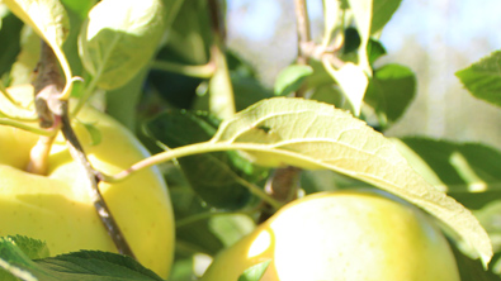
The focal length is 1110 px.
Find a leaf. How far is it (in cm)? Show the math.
Location: (341, 156)
Edge pixels: (240, 113), (491, 244)
Span in pixels = √((491 − 240)² + (244 − 113)²) = 283 px
Real span ≈ 7.4 cm
Depth = focal length × real span / span in pixels = 1110 × 7.4 / 283 = 29.0 cm
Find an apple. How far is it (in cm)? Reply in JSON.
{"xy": [46, 219], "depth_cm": 28.9}
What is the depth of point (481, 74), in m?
0.31
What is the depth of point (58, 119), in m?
0.29
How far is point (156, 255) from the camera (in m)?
0.31
